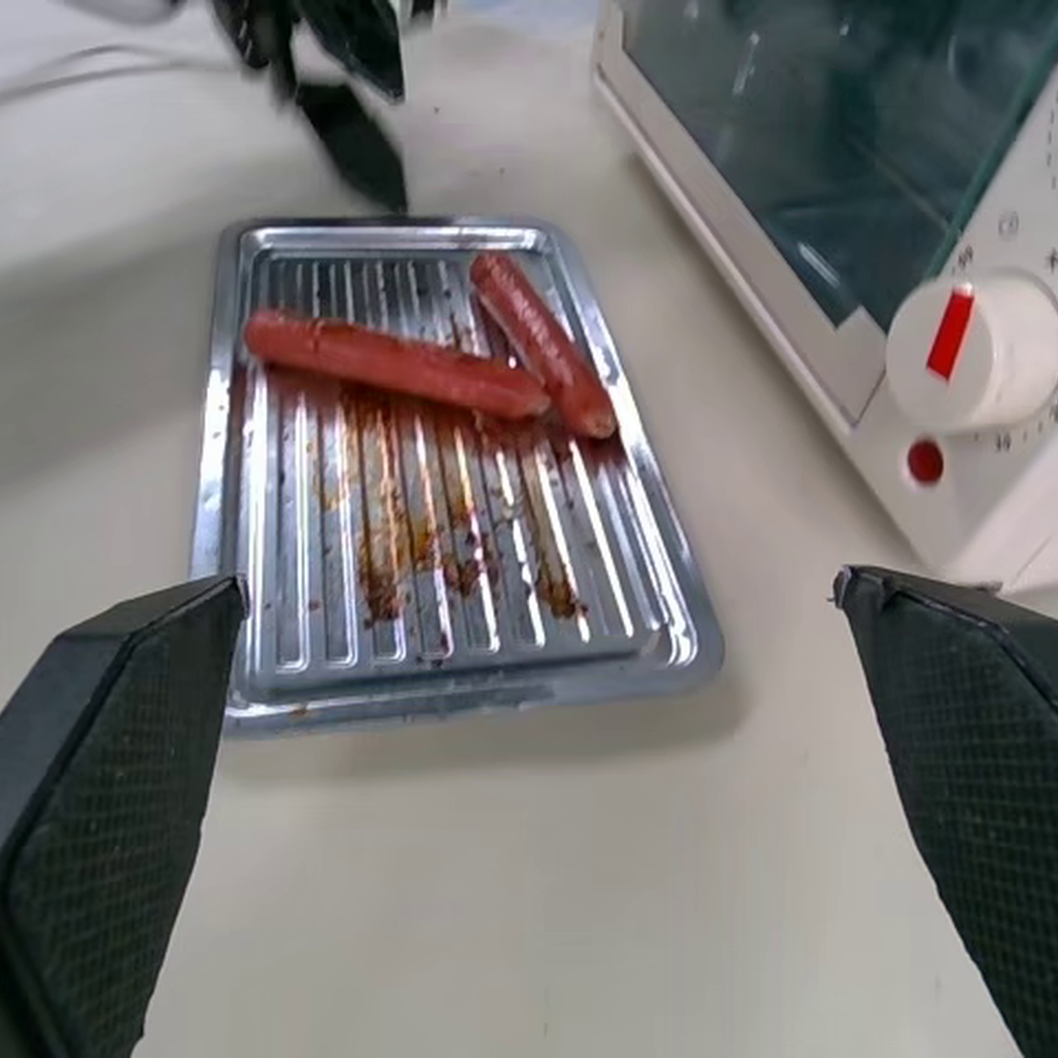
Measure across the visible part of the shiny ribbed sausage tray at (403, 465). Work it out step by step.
Real size ≈ 14.1 cm
Edges: (200, 482), (646, 445)
Apparent size = √((646 - 200)² + (482 - 445)²) = 448 px
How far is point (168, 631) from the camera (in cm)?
7.9
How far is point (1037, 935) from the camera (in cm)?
6.7
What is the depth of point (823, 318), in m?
0.276
